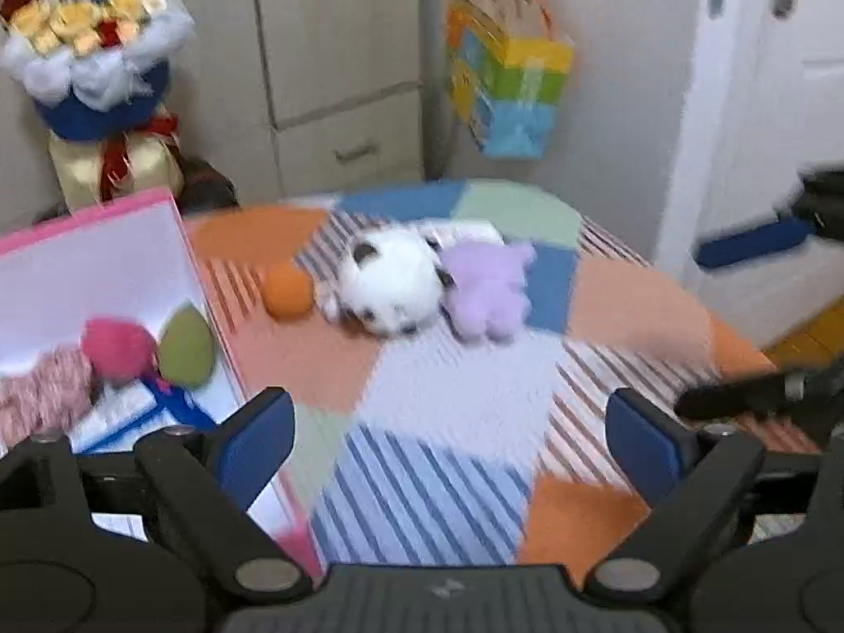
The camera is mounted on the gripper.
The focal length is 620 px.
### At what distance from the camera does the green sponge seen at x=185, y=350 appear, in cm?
37.6 centimetres.

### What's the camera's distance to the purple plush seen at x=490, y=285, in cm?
44.4 centimetres.

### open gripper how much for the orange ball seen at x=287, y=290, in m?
0.041 metres.

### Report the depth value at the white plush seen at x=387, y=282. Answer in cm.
40.5 centimetres.

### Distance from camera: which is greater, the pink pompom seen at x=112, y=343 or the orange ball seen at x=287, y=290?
The orange ball.

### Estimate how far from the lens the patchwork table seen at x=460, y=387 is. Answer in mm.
404 millimetres.

